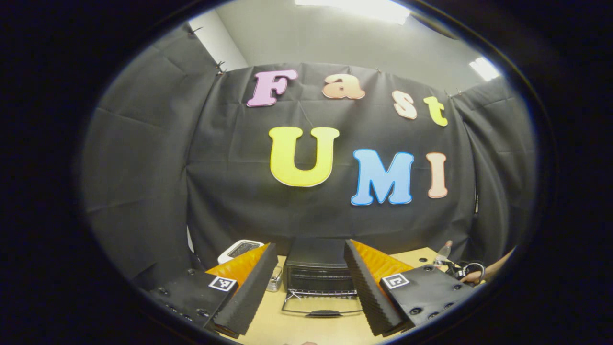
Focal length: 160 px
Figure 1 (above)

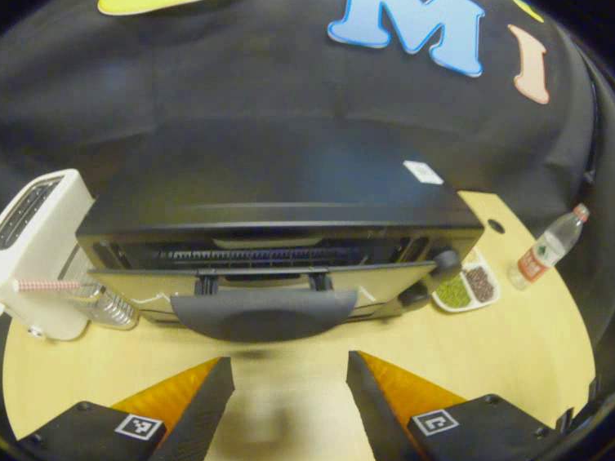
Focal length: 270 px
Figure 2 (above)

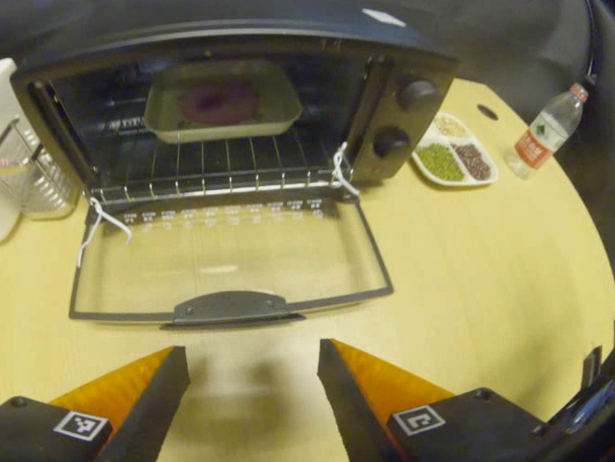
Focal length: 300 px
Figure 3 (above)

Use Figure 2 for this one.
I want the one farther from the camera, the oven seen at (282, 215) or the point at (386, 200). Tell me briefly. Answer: The point at (386, 200), I'd say.
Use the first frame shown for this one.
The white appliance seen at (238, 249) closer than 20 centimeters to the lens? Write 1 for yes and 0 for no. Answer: 0
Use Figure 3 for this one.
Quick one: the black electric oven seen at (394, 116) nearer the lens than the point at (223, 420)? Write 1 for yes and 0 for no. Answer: 0
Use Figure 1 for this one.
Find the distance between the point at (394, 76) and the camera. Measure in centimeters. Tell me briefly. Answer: That's 72.7 centimeters.
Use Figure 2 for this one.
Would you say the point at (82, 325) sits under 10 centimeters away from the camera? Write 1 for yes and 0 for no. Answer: 0
